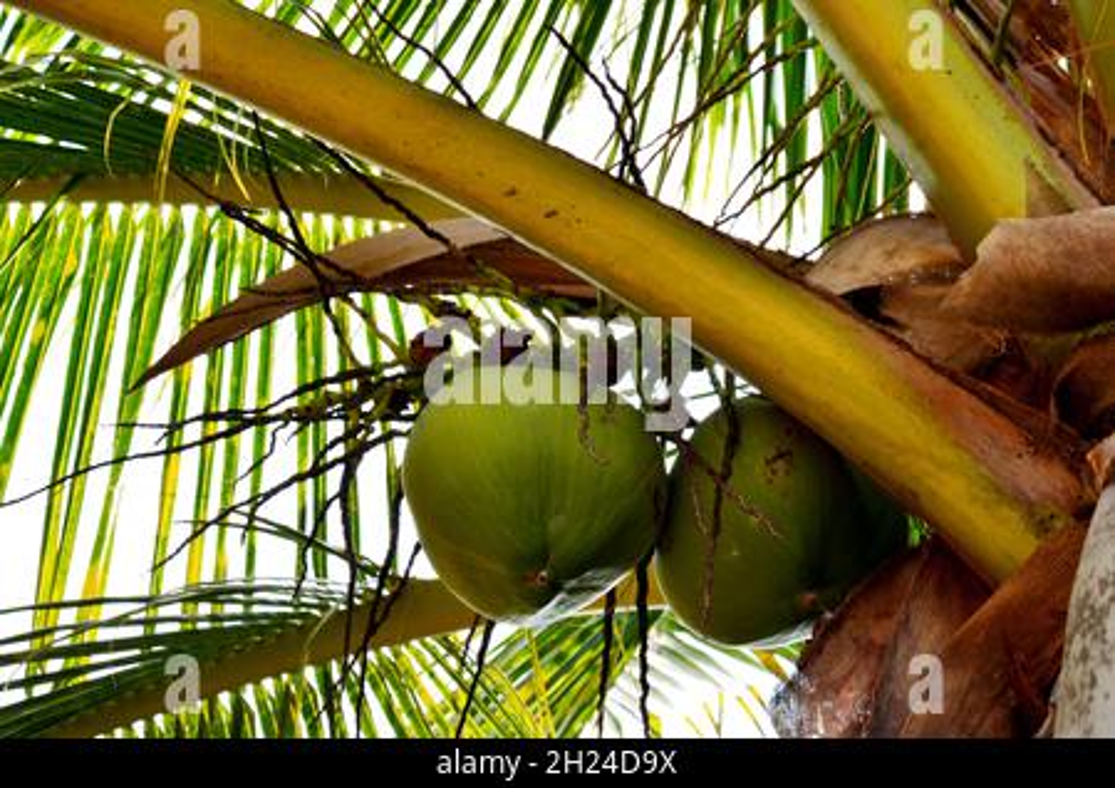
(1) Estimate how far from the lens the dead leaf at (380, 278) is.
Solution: Somewhere near 249 centimeters.
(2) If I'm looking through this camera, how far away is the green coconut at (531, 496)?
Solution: Depth: 232 centimeters.
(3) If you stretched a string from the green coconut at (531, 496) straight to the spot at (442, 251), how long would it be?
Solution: Approximately 27 centimeters.
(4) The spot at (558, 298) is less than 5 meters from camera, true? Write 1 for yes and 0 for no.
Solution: 1
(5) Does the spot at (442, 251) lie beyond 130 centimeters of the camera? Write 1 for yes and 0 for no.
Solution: 1
